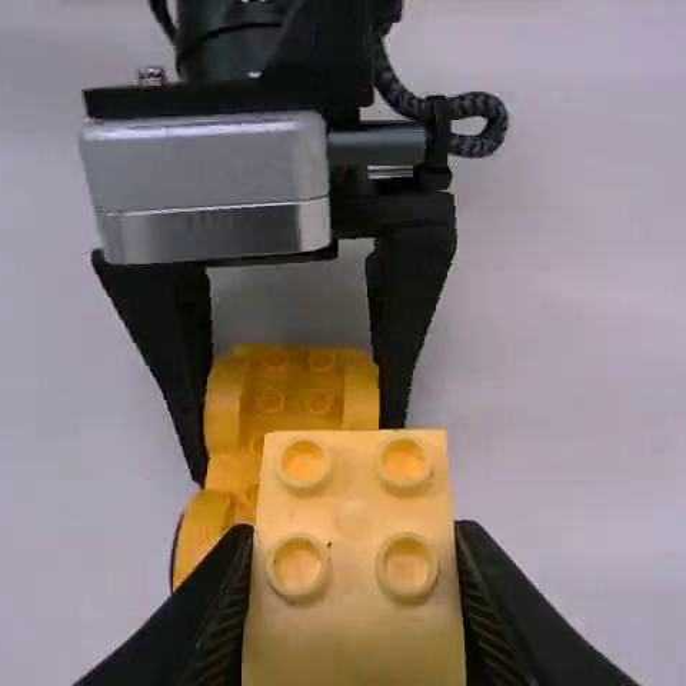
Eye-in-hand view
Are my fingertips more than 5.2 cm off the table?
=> yep
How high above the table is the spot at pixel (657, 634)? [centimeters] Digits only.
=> 0.0
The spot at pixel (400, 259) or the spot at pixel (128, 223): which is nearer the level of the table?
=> spot at pixel (400, 259)
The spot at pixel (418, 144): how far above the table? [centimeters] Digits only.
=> 9.5
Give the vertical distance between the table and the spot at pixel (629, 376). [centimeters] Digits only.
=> 0.0
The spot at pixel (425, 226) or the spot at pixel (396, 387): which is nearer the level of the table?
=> spot at pixel (396, 387)
